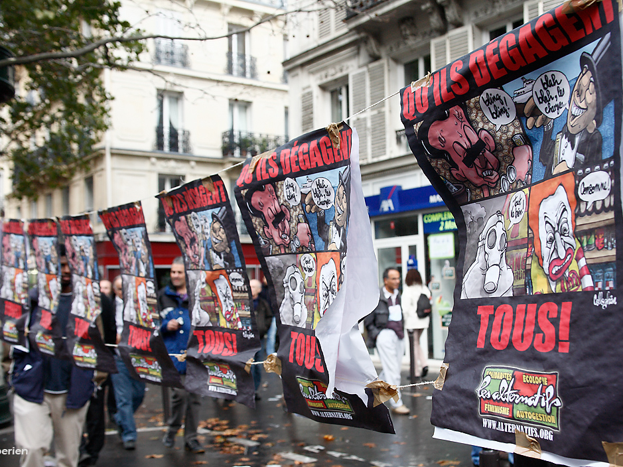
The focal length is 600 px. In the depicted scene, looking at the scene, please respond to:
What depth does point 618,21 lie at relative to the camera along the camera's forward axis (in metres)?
2.21

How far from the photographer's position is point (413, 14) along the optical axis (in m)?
12.6

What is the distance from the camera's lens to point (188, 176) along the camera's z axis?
2483cm

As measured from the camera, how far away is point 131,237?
17.5 ft

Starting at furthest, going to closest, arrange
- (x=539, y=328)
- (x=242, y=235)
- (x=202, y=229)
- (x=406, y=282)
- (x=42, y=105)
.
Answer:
(x=242, y=235), (x=42, y=105), (x=406, y=282), (x=202, y=229), (x=539, y=328)

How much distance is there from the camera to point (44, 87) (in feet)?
39.4

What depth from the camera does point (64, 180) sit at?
1043 inches

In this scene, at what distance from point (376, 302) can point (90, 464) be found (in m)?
4.22

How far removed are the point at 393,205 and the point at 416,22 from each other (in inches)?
151

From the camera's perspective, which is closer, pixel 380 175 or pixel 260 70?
pixel 380 175

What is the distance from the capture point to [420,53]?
12811mm

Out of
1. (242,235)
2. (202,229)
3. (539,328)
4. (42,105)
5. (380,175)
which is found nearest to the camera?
(539,328)

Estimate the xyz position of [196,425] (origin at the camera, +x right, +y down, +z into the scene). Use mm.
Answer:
(-1299, 2172, 6812)

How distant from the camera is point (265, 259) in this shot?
4.12 m

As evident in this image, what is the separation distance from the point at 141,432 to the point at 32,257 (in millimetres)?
2669

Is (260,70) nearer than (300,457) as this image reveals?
No

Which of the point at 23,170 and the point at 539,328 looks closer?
the point at 539,328

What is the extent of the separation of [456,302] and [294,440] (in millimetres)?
4609

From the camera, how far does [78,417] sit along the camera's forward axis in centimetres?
548

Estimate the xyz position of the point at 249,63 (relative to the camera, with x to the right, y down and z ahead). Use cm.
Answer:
(-272, -743, 2632)

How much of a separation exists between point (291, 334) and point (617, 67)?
241 cm

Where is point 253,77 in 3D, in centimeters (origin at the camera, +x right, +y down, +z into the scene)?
(-254, -687, 2649)

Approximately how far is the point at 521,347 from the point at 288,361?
1678mm
